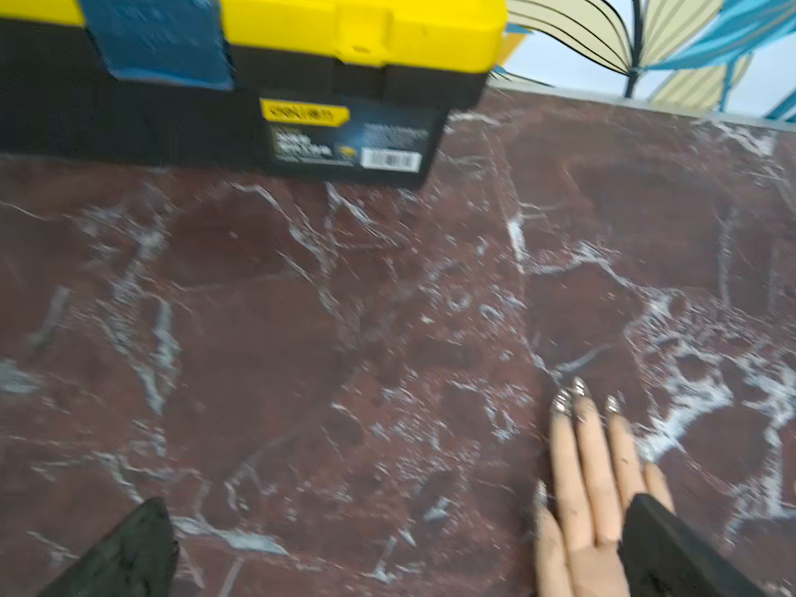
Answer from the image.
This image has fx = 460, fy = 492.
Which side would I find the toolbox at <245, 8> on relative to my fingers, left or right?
left
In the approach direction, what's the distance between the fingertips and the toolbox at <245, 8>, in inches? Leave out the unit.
7.2
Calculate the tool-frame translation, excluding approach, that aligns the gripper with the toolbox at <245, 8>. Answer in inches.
left by 2.8 / up by 3.5
